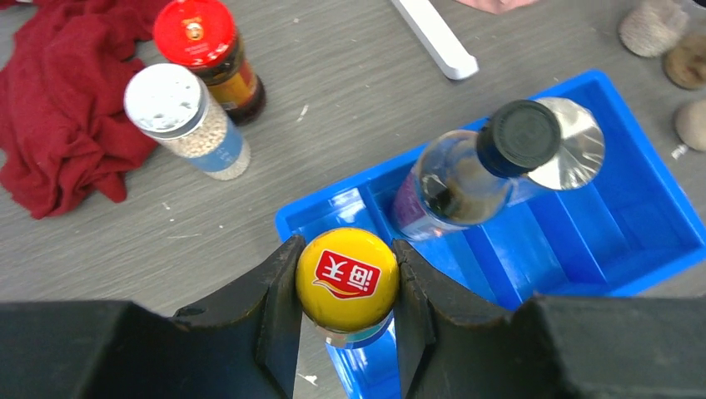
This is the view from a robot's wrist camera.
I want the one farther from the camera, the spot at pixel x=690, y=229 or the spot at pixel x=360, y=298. The spot at pixel x=690, y=229.
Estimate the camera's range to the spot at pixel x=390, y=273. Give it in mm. 113 mm.
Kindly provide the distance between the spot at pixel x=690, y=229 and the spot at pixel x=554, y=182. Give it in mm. 184 mm.
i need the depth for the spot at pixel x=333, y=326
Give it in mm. 111 mm.
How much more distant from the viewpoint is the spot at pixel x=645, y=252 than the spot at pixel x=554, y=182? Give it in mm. 116 mm.
